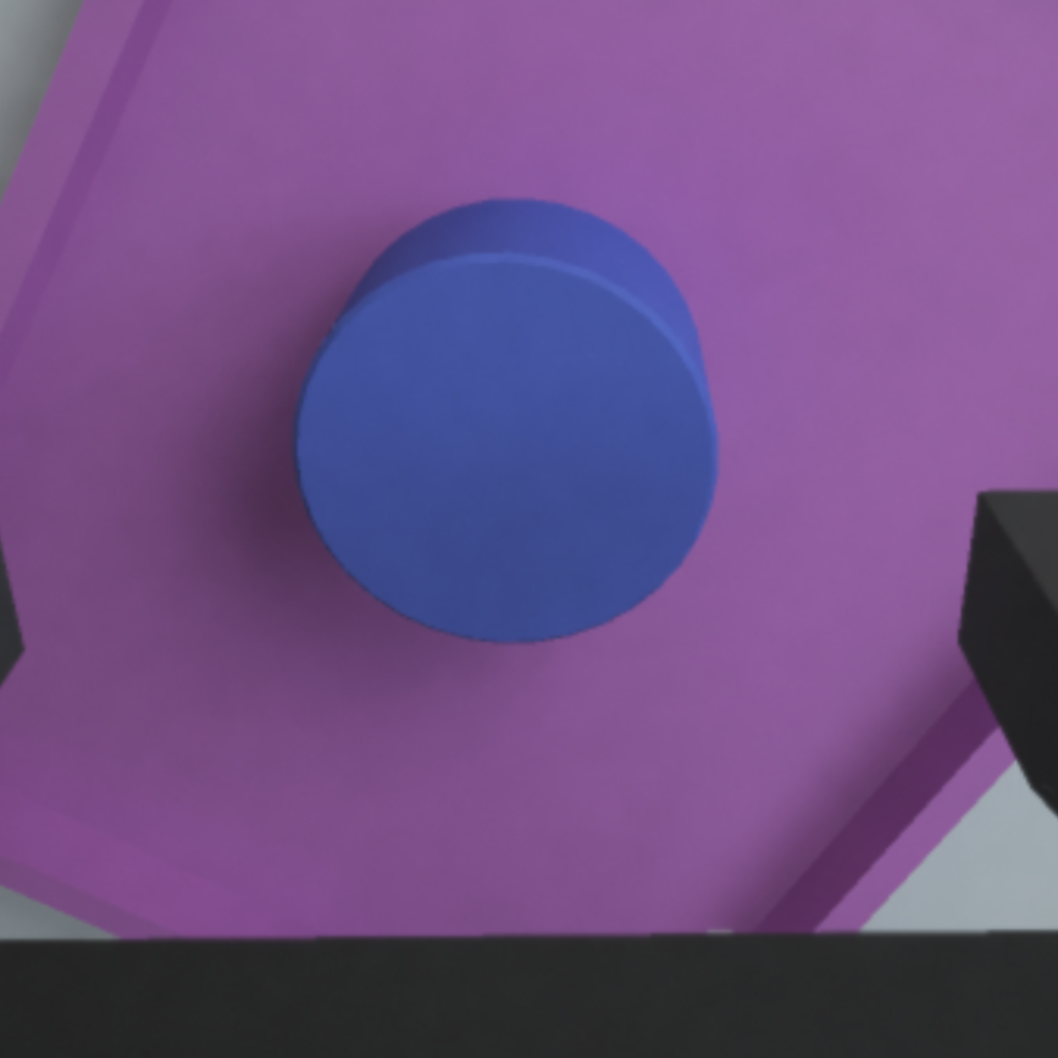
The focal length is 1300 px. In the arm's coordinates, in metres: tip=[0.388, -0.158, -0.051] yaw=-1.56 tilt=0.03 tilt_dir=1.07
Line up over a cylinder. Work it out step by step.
Cylinder: at (508, 424)
Spot straight below the gripper: (509, 442)
Offset right in the picture ≈ 0.000 m
Offset up in the picture ≈ 0.003 m
Picture right, in the arm's axes = (cos(yaw), sin(yaw)) = (cos(-1.56), sin(-1.56)) = (0.011, -1.000)
Picture up, in the arm's axes = (-sin(yaw), cos(yaw)) = (1.000, 0.011)
Move = offset right × picture right + offset up × picture up = 0.000 × (0.011, -1.000) + 0.003 × (1.000, 0.011) = (0.003, 0.000) m
Target = tip + move = (0.388, -0.158) + (0.003, 0.000) = (0.391, -0.158) m
Length of the move = √(0.003² + 0.000²) = 0.003 m
Already lined up (within 0.02 m)? 0.003 < 0.02, so yes
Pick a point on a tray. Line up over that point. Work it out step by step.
Tray: at (874, 198)
Spot straight below the gripper: (509, 442)
Offset right in the picture ≈ 0.053 m
Offset up in the picture ≈ 0.024 m
Picture right, in the arm's axes = (cos(yaw), sin(yaw)) = (cos(-1.56), sin(-1.56)) = (0.011, -1.000)
Picture up, in the arm's axes = (-sin(yaw), cos(yaw)) = (1.000, 0.011)
Move = offset right × picture right + offset up × picture up = 0.053 × (0.011, -1.000) + 0.024 × (1.000, 0.011) = (0.025, -0.053) m
Target = tip + move = (0.388, -0.158) + (0.025, -0.053) = (0.413, -0.211) m
Length of the move = √(0.025² + (-0.053)²) = 0.059 m
Already lined up (within 0.02 m)? 0.059 ≥ 0.02, so no
